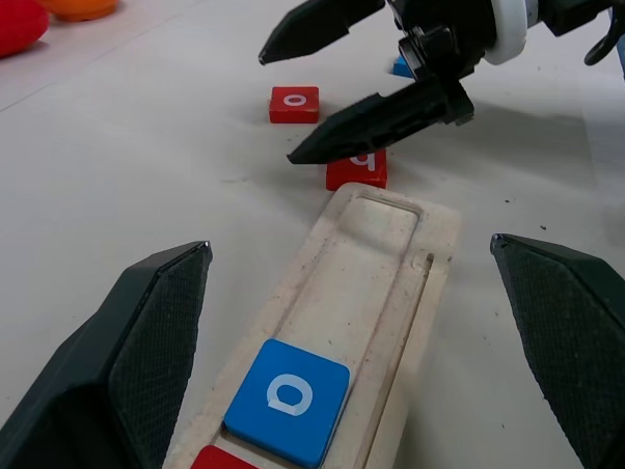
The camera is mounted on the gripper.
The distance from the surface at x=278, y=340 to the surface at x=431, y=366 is 53 mm.
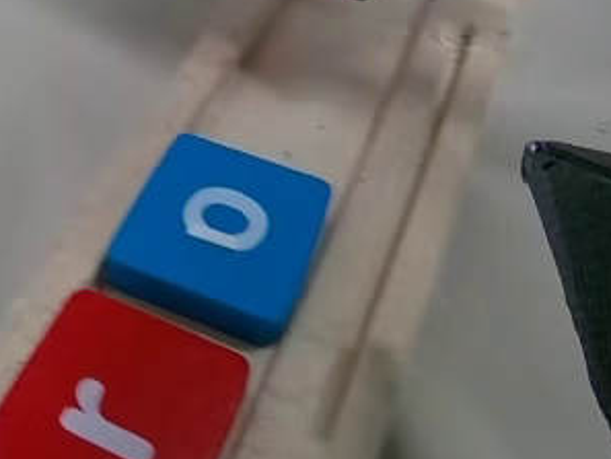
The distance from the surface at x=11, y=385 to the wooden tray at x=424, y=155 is 82 mm.
